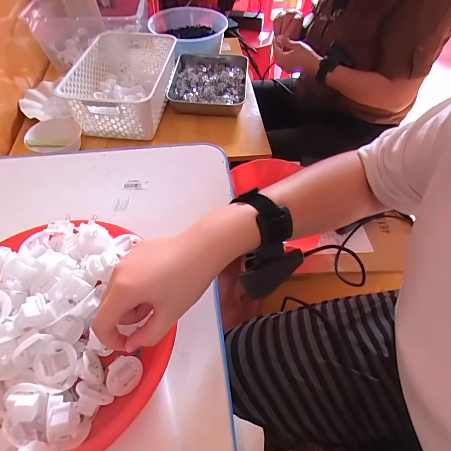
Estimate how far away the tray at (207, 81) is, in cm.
83.1
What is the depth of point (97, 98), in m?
0.706
